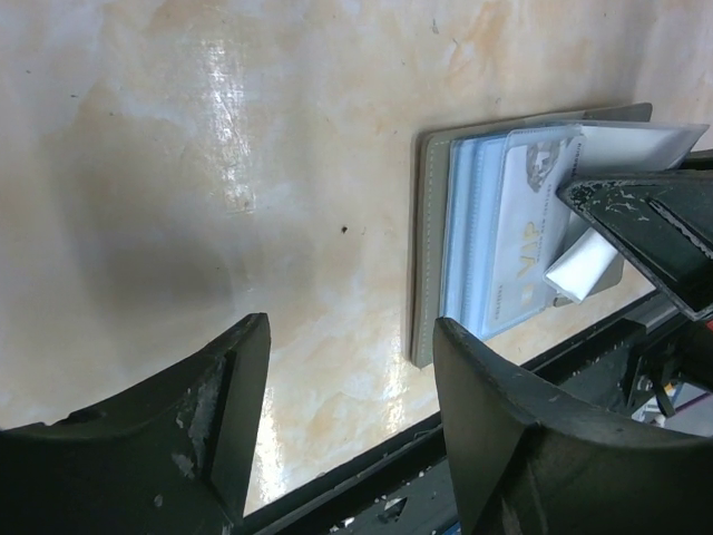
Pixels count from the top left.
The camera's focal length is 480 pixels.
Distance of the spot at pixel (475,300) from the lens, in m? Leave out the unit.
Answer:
0.220
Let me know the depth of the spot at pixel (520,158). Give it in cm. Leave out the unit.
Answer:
20.2
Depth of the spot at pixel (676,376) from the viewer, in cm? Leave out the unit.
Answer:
43.0
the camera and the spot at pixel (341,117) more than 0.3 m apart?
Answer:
no
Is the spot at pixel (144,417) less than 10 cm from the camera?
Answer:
yes
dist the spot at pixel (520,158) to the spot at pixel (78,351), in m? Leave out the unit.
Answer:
0.176
